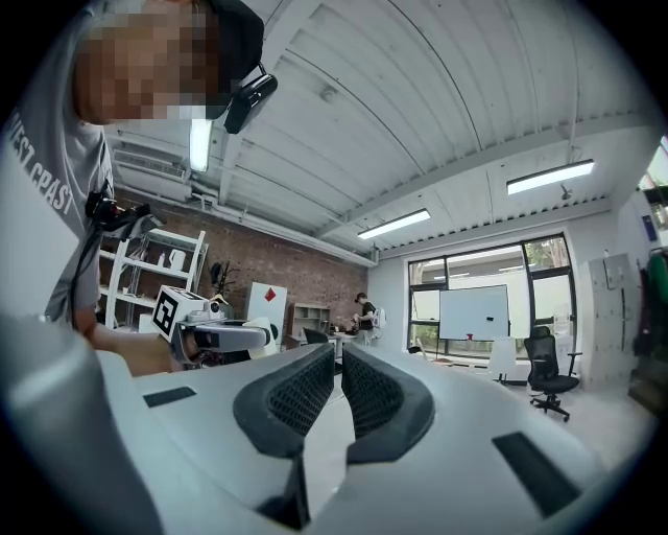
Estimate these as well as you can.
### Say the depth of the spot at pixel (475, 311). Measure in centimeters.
211 cm

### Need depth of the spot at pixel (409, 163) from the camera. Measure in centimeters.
155 cm

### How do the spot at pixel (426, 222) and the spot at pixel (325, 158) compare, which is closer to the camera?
the spot at pixel (325, 158)

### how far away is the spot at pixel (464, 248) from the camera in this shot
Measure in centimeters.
275 cm

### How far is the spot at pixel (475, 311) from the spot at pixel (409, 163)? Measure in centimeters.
255 cm

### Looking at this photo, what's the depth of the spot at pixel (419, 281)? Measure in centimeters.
364 cm

